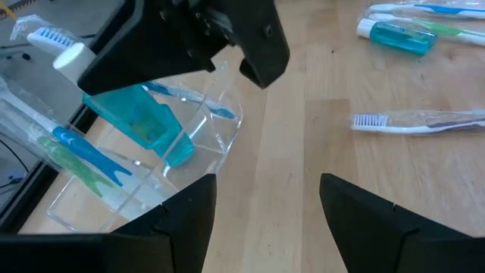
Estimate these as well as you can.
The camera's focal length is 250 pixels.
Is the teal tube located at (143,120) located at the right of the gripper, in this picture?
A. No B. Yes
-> A
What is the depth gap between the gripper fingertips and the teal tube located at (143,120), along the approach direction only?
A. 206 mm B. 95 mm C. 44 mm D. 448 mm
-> B
